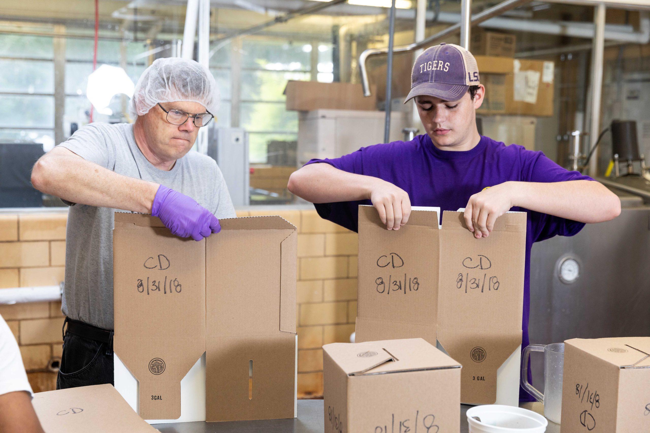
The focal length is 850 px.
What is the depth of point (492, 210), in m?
1.91
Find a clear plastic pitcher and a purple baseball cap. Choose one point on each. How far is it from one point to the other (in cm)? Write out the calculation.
Clear plastic pitcher: pixel (548, 378), depth ≈ 191.1 cm
Purple baseball cap: pixel (443, 72), depth ≈ 219.1 cm
Gap across the image ≈ 76.3 cm
Depth gap = 219.1 - 191.1 = 28.0 cm
Total distance = √(gap across the image² + depth gap²) = √(76.3² + 28.0²) = 81.3 cm
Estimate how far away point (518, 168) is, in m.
2.32
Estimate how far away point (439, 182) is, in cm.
234.4
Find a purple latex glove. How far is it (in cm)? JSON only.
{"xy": [183, 215], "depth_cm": 184.3}
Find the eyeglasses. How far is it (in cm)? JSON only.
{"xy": [184, 116], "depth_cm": 225.5}
